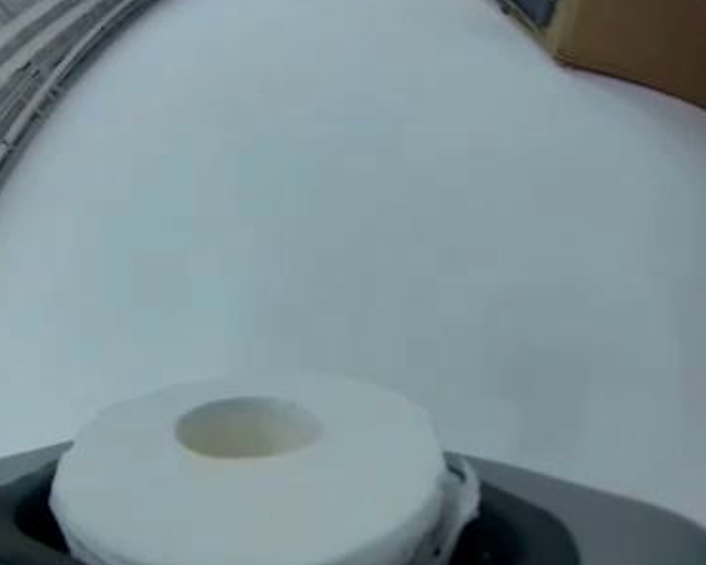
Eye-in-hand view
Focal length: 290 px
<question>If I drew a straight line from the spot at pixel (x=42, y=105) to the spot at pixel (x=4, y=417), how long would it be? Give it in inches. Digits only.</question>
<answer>72.5</answer>
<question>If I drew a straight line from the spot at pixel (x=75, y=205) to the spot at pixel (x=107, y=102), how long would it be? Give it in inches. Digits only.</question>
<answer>22.0</answer>
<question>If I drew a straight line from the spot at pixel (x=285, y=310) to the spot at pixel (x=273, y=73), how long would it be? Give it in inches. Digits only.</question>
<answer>20.7</answer>
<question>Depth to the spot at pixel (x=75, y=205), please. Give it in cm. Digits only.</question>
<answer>45.2</answer>
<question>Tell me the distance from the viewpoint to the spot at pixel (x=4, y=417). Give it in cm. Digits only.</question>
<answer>24.3</answer>
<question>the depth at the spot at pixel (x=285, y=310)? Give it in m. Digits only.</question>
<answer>0.314</answer>
